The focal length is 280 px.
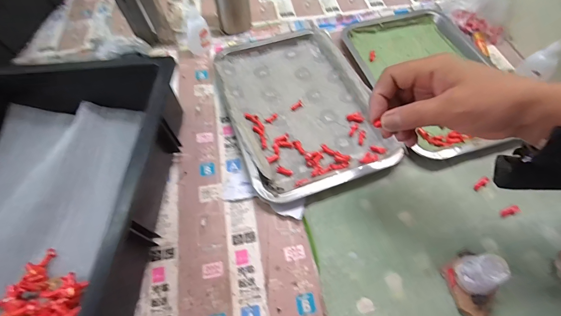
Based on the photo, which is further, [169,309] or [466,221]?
[466,221]

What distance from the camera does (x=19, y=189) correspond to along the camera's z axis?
369 millimetres

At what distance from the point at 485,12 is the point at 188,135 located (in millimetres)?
557

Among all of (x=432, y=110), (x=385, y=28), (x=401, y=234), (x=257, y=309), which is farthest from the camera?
(x=385, y=28)

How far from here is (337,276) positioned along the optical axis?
317 millimetres

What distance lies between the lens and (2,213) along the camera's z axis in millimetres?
359

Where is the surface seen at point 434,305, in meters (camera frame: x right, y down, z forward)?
(0.164, 0.158, 0.294)

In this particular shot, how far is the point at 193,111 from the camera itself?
450 millimetres

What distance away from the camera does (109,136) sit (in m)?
0.422

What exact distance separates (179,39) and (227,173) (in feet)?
1.009

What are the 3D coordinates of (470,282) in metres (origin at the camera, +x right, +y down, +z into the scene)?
(0.196, 0.128, 0.282)

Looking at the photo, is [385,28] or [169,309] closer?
[169,309]

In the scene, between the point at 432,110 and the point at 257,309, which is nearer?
the point at 432,110

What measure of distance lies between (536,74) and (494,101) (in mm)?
301

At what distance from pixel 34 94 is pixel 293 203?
415 mm

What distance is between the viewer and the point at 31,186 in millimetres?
367

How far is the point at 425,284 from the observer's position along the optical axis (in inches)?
12.05

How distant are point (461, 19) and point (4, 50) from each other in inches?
33.97

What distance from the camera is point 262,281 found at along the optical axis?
1.038 feet

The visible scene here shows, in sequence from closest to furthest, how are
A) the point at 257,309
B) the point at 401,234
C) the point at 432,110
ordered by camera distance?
the point at 432,110 → the point at 257,309 → the point at 401,234

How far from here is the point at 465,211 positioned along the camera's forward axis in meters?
0.349

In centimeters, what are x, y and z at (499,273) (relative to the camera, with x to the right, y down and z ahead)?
(21.1, 11.1, 26.3)

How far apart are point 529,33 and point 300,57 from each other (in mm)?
383
